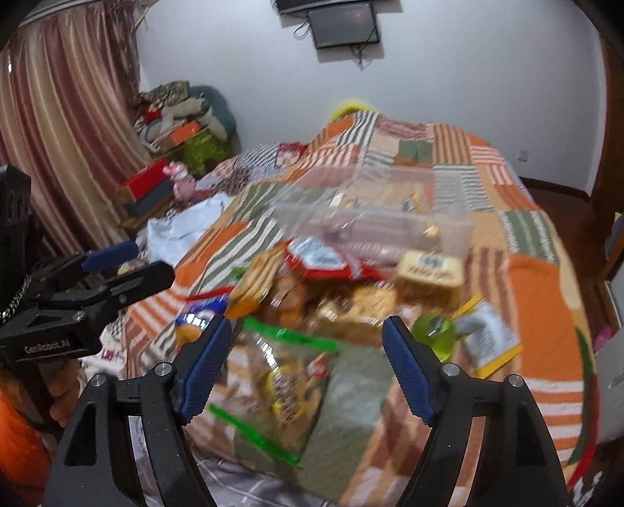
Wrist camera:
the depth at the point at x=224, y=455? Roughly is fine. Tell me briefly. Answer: Maybe 14 cm.
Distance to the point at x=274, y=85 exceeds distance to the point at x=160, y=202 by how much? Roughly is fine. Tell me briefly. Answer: The point at x=274, y=85 sits 35 cm further back.
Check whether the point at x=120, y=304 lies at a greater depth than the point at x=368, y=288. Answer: No.
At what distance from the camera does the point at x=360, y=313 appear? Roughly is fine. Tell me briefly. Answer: Its depth is about 20 cm.
